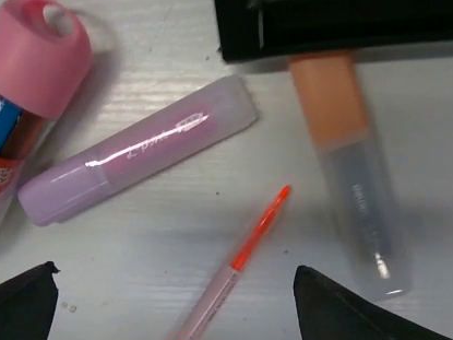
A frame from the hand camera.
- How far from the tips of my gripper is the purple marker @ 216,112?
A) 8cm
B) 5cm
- A)
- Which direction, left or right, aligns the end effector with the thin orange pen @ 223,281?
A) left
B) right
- B)
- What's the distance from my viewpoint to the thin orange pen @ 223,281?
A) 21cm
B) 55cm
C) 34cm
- A)
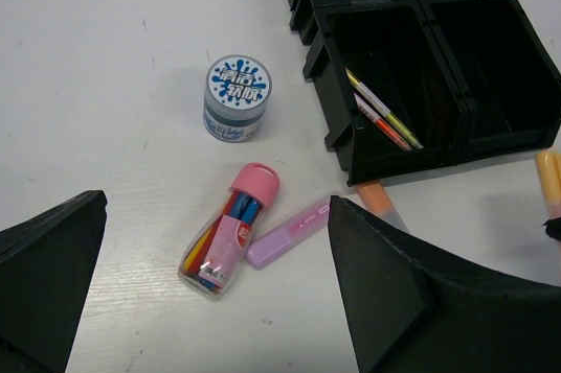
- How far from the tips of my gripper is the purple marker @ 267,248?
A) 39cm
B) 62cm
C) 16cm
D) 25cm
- D)
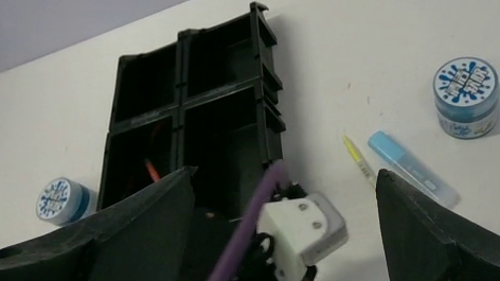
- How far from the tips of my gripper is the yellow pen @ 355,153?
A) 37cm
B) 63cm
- A)
